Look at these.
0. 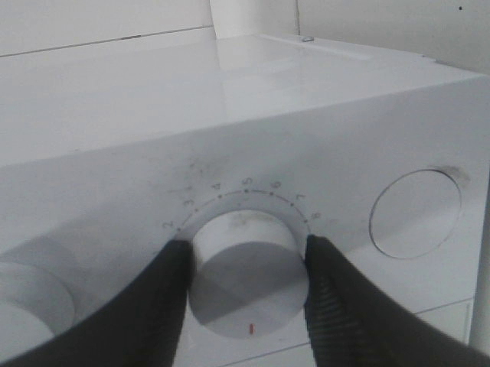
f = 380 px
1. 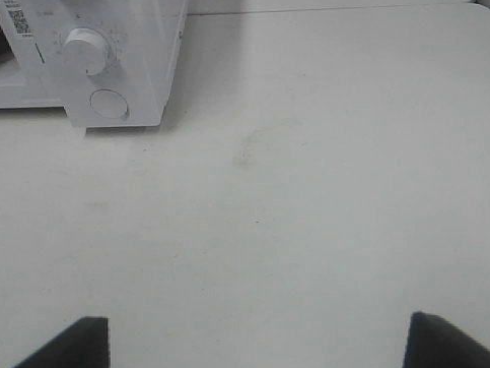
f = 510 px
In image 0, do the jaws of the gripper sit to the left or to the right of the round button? Left
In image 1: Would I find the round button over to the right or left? Left
